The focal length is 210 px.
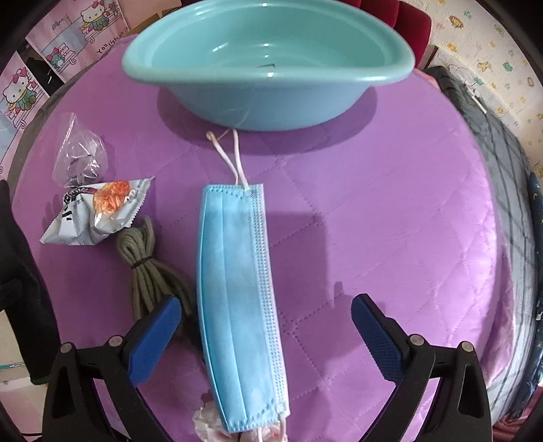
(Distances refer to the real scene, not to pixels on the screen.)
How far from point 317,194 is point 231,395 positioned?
15.6 centimetres

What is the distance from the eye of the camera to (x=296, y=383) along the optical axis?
13.3 cm

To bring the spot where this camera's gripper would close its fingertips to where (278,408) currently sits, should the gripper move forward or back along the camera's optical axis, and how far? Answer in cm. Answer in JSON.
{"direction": "back", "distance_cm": 3.3}

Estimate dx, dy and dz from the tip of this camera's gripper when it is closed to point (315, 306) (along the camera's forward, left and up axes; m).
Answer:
(0.017, -0.034, -0.015)

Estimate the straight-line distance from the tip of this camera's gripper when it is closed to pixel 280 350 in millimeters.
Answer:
38

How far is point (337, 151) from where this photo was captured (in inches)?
6.83

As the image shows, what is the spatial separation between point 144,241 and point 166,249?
2.1 centimetres

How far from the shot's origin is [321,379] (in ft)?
0.434

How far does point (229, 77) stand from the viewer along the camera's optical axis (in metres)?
0.078

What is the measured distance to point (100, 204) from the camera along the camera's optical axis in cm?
12.4

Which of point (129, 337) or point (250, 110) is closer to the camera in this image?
point (129, 337)

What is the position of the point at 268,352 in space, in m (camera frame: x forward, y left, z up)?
(0.113, 0.000, -0.071)

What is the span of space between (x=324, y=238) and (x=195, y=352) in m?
0.136

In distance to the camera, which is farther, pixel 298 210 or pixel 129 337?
pixel 298 210

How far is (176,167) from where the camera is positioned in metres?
0.173

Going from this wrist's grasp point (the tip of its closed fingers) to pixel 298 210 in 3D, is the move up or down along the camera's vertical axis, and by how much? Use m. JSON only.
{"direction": "up", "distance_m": 0.056}

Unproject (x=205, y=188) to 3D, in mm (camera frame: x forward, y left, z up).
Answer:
(157, 50, 38)

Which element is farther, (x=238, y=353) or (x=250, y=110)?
(x=250, y=110)

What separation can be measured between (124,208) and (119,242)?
1.04 inches

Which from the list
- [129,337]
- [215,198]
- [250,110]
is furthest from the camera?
[215,198]

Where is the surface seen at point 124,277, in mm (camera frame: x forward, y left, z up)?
(154, 131, -37)

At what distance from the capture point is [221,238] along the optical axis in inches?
5.40

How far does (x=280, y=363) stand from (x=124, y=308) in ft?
0.470

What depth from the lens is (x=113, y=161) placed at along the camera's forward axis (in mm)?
177

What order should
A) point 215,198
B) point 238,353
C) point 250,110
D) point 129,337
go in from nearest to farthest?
point 129,337 → point 238,353 → point 250,110 → point 215,198

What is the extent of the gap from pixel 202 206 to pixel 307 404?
180 mm

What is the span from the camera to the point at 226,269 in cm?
12.8
